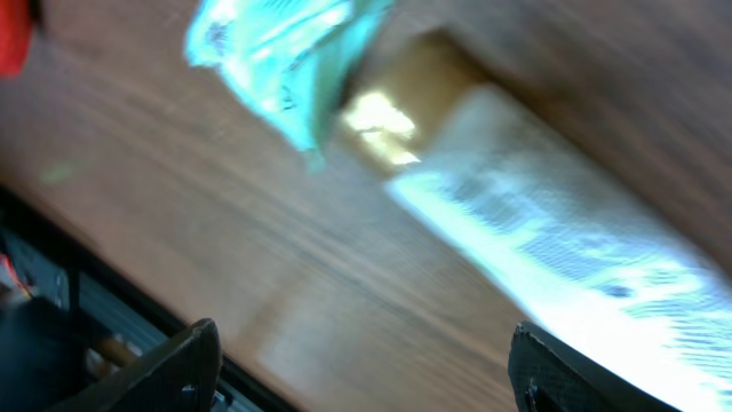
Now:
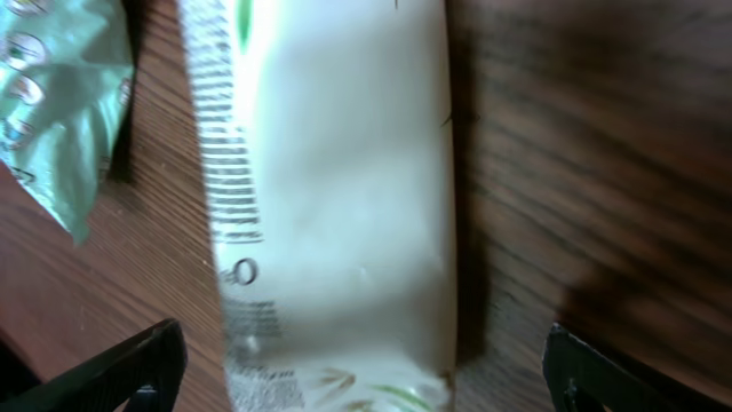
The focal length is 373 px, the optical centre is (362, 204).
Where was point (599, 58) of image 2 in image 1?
out of view
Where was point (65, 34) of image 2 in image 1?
out of view
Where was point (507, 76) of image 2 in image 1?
out of view
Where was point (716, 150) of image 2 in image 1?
out of view
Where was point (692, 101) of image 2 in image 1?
out of view
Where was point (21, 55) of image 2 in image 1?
out of view
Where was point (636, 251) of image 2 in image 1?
out of view
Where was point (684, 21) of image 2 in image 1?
out of view
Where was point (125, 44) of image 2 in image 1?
out of view
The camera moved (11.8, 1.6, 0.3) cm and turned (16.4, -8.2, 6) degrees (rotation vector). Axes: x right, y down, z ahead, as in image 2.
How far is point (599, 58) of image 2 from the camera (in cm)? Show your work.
Match in image 1: out of view, so can't triangulate
Estimated depth: about 8.0 cm
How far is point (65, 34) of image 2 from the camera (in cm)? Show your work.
Match in image 1: out of view, so can't triangulate
Estimated depth: about 12.4 cm
